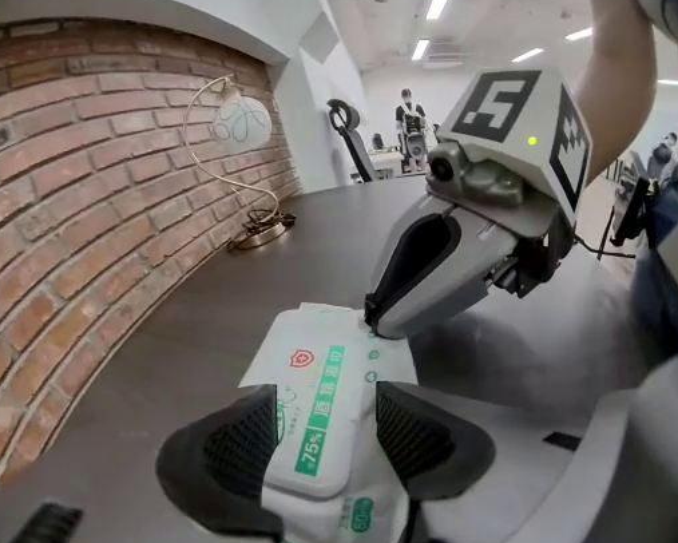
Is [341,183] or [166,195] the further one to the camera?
[341,183]

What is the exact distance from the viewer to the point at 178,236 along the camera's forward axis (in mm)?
408

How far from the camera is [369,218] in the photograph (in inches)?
17.58

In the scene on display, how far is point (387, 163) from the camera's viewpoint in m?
1.621

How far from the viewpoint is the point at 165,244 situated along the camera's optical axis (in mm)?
373

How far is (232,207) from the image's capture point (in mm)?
591

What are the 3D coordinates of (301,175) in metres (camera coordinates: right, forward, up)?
(-0.206, 1.062, 0.541)

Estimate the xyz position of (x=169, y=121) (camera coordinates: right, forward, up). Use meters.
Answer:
(-0.434, 0.354, 0.402)

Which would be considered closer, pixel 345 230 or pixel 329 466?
pixel 329 466

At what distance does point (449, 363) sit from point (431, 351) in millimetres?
19

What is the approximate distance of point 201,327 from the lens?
25.3 cm

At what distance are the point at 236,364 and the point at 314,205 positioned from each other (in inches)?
23.02

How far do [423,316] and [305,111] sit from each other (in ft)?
3.761

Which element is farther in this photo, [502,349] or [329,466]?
[502,349]

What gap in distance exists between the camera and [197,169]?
0.458 m

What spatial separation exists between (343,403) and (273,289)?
8.94 inches

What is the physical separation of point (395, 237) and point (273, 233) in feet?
1.274

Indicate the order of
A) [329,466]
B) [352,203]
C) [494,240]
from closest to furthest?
[329,466] < [494,240] < [352,203]

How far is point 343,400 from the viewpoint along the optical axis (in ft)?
0.314

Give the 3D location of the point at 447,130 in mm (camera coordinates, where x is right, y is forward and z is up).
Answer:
(79, 121, 103)

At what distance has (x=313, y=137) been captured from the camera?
93.5cm

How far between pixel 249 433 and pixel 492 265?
0.141 metres

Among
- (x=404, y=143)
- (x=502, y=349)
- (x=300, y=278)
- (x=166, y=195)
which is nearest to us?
(x=502, y=349)
